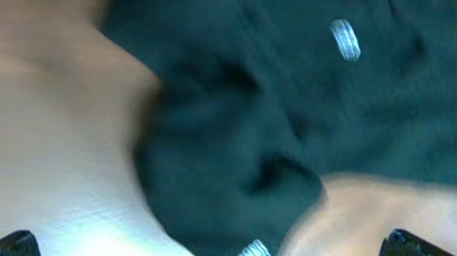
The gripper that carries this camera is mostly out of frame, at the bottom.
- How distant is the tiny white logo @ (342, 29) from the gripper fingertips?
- 12.2 inches
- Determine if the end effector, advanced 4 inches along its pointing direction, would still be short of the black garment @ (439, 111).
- yep
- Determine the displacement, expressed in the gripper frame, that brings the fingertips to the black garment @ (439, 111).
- right by 9.6 inches, down by 3.5 inches, forward by 11.2 inches
